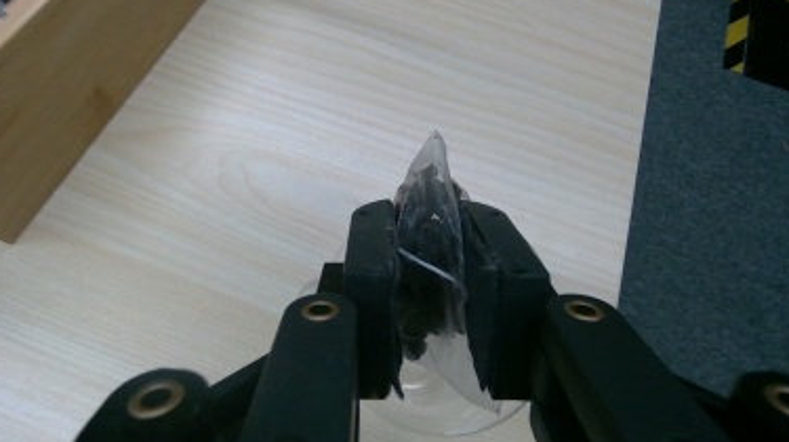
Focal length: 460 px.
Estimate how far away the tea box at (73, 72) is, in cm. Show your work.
Real span ≈ 7.1 cm
Edges: (3, 16), (118, 108)
Span in the image = sqrt((118 - 3)^2 + (108 - 16)^2) = 147 px
Distance from the camera = focal length * real span / span in the image = 460 * 7.1 / 147 = 22.2 cm
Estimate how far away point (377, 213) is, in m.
0.102
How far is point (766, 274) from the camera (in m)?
0.992
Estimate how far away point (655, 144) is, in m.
1.104
